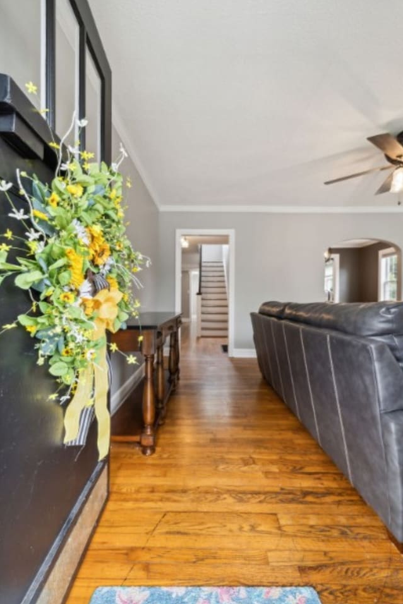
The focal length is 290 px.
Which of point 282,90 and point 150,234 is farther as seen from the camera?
point 150,234

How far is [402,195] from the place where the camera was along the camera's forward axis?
4260mm

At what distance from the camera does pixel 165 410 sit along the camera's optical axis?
7.35 ft

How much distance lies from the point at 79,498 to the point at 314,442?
1488 millimetres

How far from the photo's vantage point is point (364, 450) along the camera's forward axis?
1.19 m

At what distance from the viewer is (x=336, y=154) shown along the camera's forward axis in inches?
120

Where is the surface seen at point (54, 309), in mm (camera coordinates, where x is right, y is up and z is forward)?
(-365, -18, 714)

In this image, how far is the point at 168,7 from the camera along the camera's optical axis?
1494mm

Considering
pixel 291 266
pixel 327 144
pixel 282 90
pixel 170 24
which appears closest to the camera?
pixel 170 24

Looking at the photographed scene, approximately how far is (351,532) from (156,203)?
4.28 meters

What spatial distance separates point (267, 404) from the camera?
8.42 ft

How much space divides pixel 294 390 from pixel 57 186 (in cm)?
191

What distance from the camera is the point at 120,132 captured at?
254 cm

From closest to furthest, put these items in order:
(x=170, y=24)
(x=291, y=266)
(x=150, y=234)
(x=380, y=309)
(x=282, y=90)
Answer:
(x=380, y=309), (x=170, y=24), (x=282, y=90), (x=150, y=234), (x=291, y=266)

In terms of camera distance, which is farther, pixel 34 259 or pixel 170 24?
pixel 170 24

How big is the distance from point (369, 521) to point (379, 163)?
3.49m

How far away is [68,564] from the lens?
92 cm

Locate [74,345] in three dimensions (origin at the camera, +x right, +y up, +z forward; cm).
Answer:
(-34, -12, 76)

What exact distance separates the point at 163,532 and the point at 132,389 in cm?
175

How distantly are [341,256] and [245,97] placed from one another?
702 cm

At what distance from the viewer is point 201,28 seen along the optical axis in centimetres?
162

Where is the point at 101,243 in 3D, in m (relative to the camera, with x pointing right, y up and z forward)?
(-0.29, 0.17, 0.84)

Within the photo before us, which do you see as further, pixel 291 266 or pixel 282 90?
pixel 291 266
